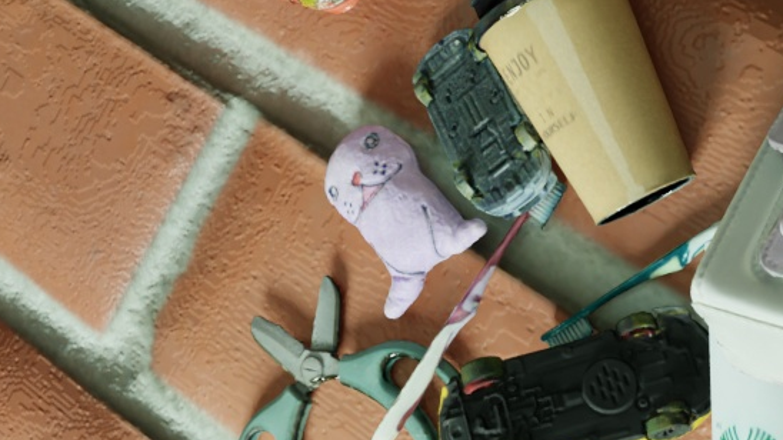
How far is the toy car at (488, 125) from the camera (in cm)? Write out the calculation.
Edge pixels: (433, 46), (542, 224)
Physical span ≈ 12.1 cm
Span in the image = √((542 − 433)² + (224 − 46)²) = 209 px
Focal length ≈ 1310 px
Distance = focal length × physical span / span in the image = 1310 × 12.1 / 209 = 75.8 cm
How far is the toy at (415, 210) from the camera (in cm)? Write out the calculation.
Edge pixels: (347, 134), (463, 252)
Physical span ≈ 9.7 cm
Span in the image = √((463 − 347)² + (252 − 134)²) = 165 px
Distance = focal length × physical span / span in the image = 1310 × 9.7 / 165 = 77.0 cm
